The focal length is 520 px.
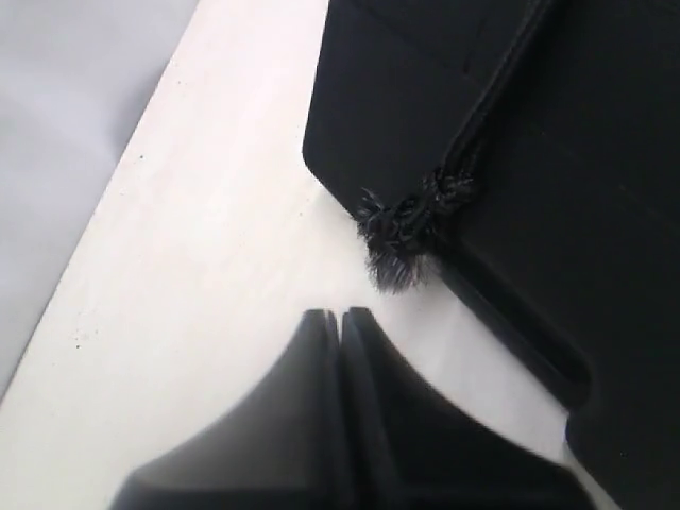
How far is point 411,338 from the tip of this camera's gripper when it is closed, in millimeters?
154

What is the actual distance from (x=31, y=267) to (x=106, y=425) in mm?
121

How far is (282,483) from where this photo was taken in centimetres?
5.2

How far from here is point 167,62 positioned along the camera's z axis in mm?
417

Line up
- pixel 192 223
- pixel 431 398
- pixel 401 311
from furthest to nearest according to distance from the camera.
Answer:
1. pixel 192 223
2. pixel 401 311
3. pixel 431 398

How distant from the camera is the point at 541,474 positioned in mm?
54

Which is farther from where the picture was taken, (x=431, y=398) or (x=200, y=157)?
(x=200, y=157)

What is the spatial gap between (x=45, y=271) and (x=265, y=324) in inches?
6.78

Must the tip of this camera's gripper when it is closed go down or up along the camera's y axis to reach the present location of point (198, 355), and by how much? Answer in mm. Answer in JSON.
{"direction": "down", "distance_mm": 41}

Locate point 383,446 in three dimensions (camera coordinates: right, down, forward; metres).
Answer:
(0.005, 0.026, 0.062)

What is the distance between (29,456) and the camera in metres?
0.328

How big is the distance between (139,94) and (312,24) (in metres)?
0.144

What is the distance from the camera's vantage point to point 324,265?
0.301 meters

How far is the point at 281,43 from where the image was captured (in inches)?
14.89

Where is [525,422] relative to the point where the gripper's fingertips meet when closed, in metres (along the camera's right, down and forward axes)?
(0.082, 0.053, 0.116)

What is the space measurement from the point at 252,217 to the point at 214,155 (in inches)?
2.43

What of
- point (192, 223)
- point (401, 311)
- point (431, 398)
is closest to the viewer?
point (431, 398)

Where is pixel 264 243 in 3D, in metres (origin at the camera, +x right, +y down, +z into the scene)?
(-0.046, 0.008, 0.321)

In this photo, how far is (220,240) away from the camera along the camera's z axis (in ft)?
1.097

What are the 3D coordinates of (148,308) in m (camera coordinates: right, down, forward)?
(-0.121, 0.049, 0.335)

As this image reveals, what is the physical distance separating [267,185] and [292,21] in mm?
131

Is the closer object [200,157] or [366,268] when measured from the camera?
[366,268]

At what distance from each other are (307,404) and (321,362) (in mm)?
14

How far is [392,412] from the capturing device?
73 mm

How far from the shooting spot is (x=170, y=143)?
0.382 m

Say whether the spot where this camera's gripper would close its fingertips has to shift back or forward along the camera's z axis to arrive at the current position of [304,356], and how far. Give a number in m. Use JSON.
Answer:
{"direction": "back", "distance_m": 0.028}

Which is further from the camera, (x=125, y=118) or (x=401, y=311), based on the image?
(x=125, y=118)
